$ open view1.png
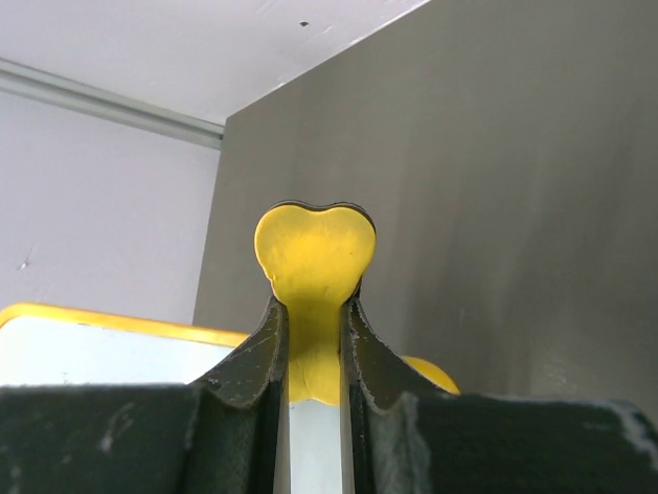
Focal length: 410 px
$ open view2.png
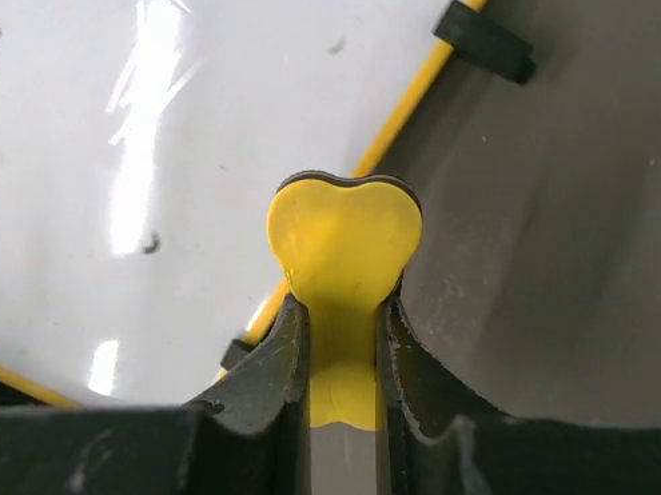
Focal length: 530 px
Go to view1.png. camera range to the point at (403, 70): 245 mm
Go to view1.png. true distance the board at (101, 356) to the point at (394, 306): 141 mm
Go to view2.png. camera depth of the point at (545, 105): 179 mm
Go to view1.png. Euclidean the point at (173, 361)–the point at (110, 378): 27 mm
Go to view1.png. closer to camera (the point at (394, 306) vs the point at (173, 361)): the point at (173, 361)
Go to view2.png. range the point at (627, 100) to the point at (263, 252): 141 mm
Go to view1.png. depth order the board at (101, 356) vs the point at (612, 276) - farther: the board at (101, 356)
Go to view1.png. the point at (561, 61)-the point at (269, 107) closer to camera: the point at (561, 61)
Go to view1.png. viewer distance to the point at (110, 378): 171 mm
